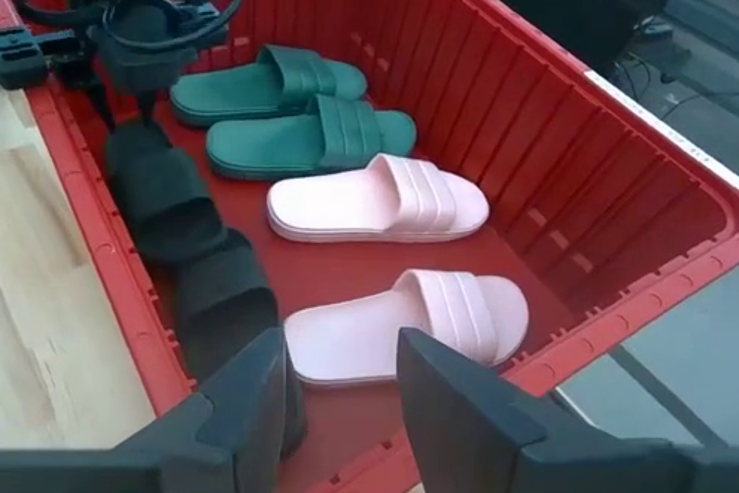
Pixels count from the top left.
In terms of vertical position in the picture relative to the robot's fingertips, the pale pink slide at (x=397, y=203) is further up.
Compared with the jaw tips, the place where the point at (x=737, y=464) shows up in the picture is lower.
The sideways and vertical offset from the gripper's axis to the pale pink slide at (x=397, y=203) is 8.8 centimetres right and 6.8 centimetres down.
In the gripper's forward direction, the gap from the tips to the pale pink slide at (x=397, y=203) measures 40.9 centimetres.
